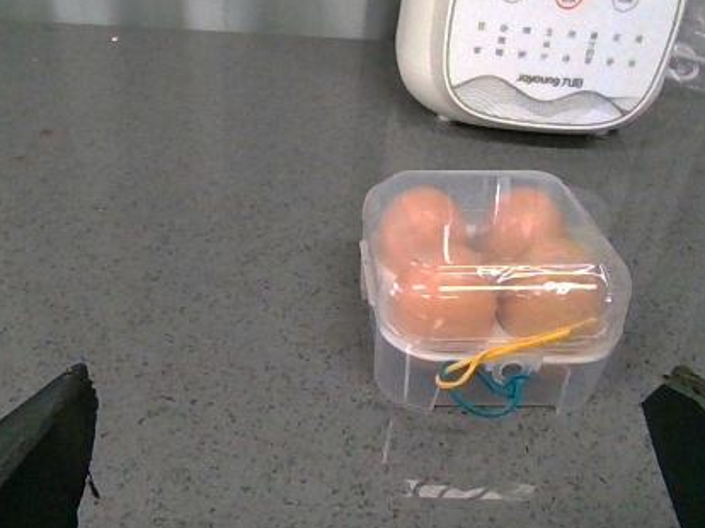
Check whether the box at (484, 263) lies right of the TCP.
yep
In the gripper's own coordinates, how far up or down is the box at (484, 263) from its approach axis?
down: 7.0 cm
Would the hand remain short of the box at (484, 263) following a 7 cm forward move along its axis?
yep
